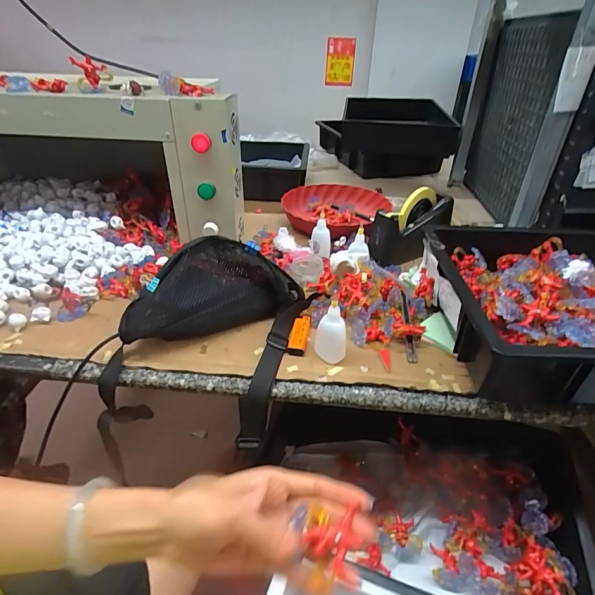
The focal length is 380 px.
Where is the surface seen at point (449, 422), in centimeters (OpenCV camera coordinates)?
(27.1, 22.4, 68.5)

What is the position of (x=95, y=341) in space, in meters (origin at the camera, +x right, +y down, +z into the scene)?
(-0.289, 0.063, 0.547)

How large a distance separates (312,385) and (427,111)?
1359mm

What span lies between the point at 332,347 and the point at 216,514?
0.277 m

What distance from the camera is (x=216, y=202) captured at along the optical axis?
2.244 ft

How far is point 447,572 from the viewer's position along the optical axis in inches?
20.44

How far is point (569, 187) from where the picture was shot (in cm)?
64.6

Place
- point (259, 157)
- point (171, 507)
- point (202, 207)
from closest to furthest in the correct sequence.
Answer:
point (171, 507), point (202, 207), point (259, 157)

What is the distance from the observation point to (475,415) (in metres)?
0.471

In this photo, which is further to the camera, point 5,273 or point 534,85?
point 534,85

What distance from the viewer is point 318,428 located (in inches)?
28.40

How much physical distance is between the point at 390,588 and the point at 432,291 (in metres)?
0.387

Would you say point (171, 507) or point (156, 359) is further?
point (156, 359)

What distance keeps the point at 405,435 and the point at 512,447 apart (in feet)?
0.571

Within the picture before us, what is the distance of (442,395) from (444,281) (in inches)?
6.51

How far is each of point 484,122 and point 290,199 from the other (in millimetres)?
572

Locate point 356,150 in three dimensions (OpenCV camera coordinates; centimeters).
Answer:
(19.5, -48.2, 125.7)

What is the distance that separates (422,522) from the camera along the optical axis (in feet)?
1.911

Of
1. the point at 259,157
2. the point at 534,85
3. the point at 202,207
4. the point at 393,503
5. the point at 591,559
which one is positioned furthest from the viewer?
the point at 259,157

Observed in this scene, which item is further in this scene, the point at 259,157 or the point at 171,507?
the point at 259,157

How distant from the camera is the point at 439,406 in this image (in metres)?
0.474

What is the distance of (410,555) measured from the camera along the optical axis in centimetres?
54.4

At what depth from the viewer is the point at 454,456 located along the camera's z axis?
616 mm
